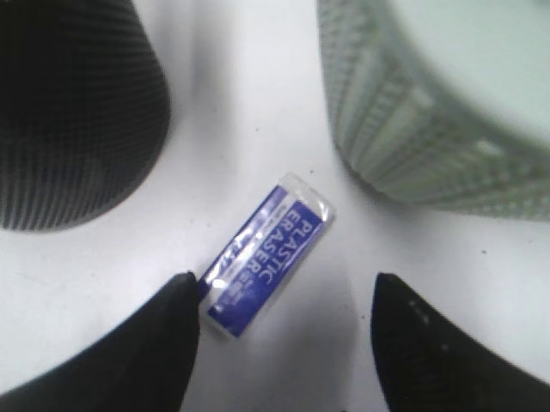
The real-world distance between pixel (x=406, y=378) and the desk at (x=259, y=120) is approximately 3.6 inches.
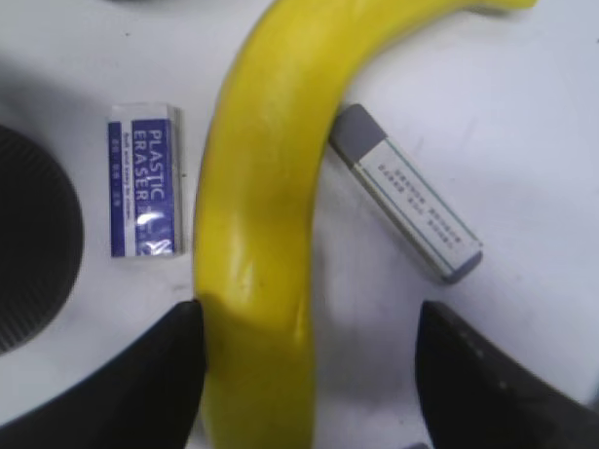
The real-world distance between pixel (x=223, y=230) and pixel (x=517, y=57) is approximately 4.7 inches.
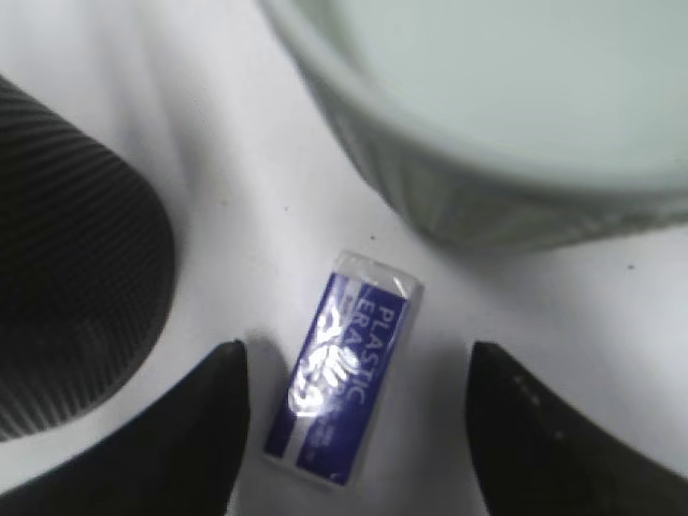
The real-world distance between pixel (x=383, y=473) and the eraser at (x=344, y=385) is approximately 0.9 inches.
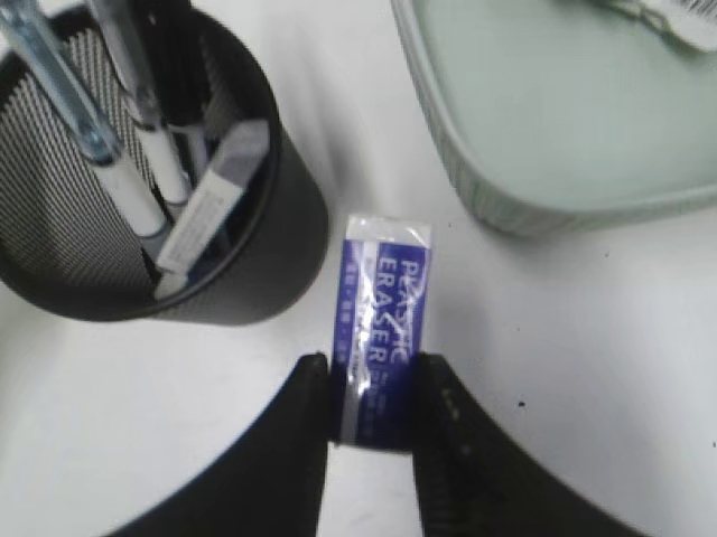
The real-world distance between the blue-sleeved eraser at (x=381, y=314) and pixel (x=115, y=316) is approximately 2.6 inches.
